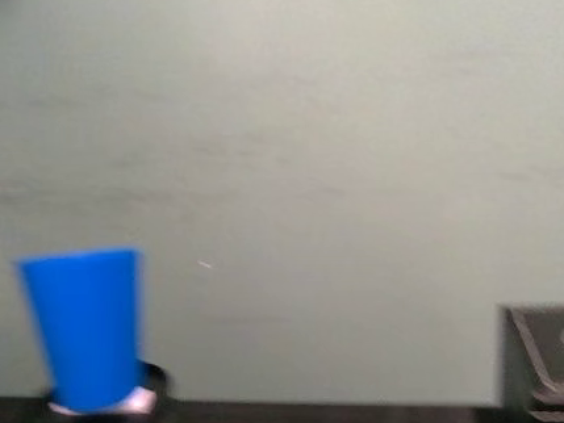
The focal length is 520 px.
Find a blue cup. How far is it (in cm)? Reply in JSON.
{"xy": [83, 292], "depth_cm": 25.5}
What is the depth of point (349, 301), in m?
0.732
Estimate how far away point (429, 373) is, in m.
0.749
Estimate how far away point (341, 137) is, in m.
0.661
